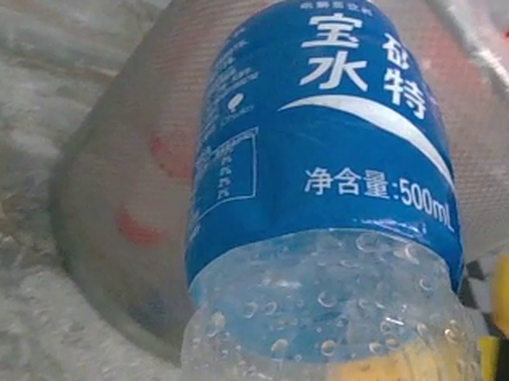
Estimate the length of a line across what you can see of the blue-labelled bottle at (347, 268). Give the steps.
Real span ≈ 5.0 cm
Edges: (190, 277), (461, 262)
Span in the image = sqrt((461 - 190)^2 + (277 - 262)^2) = 271 px
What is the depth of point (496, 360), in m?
0.214
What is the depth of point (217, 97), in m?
0.145
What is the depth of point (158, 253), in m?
0.348
